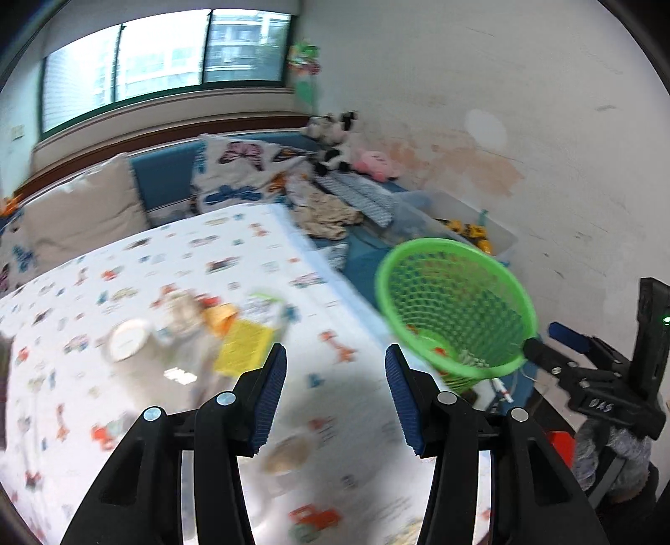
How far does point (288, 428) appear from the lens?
8.41 inches

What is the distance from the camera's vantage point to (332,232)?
40.21 inches

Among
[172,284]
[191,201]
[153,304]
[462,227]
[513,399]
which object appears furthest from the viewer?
[191,201]

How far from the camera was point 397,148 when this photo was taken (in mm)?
1096

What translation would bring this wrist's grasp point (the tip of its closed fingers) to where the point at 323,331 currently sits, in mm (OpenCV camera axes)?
(-12, 20, 178)

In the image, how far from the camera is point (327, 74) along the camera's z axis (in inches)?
48.09

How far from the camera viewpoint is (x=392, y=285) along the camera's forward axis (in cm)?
42.6

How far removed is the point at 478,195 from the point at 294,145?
36.47 inches

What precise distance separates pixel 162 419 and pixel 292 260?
14.02 inches

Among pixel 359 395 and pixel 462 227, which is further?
pixel 462 227

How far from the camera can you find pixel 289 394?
24.1 cm

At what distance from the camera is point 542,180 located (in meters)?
0.61

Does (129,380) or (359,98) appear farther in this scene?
(359,98)

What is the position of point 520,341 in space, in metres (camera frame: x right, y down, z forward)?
(0.284, 0.085, 0.311)

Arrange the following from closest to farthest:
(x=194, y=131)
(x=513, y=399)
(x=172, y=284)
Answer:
(x=172, y=284) → (x=513, y=399) → (x=194, y=131)

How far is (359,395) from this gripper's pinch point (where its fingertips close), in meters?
0.14

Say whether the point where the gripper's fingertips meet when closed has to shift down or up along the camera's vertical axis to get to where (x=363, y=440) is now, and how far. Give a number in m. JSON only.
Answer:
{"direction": "down", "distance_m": 0.112}

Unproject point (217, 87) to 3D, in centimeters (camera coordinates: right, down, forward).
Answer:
(-84.2, -143.3, 131.1)

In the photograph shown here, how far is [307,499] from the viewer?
0.16 m

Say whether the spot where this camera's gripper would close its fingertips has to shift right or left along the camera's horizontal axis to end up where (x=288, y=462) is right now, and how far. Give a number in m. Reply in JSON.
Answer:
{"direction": "left", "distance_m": 0.040}

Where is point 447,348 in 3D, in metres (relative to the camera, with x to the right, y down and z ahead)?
(0.258, 0.142, 0.536)

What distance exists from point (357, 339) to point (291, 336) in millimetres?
79

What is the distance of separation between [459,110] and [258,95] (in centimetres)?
144.2

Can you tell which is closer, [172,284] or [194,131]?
[172,284]

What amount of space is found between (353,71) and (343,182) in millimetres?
717

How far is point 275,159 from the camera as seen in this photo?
1.08 metres

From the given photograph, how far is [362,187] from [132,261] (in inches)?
38.72
